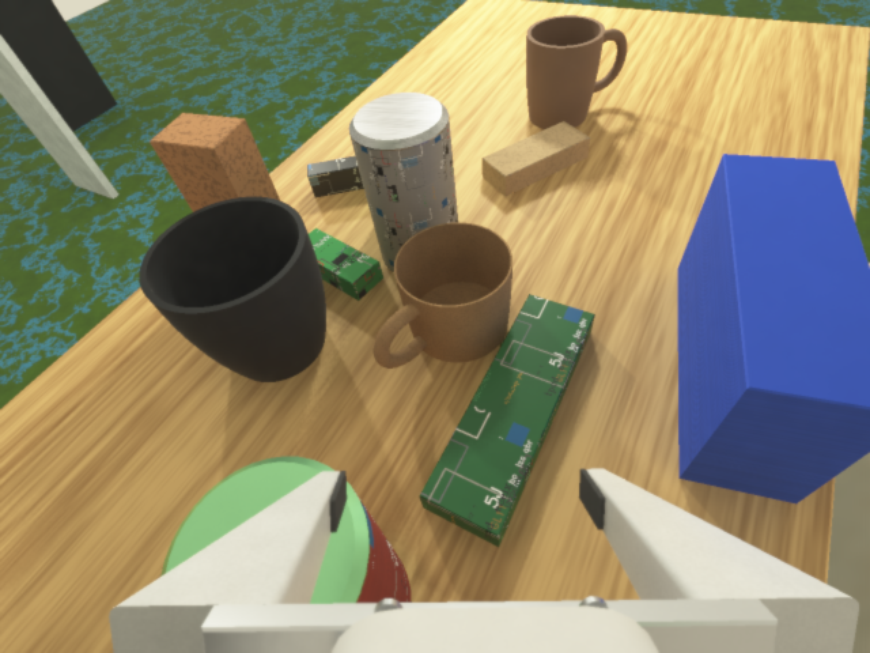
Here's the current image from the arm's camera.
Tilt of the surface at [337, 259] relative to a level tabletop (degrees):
0 degrees
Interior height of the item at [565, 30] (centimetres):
7.8 centimeters
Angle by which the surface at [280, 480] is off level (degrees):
0 degrees
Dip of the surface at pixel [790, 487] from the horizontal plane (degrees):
90 degrees
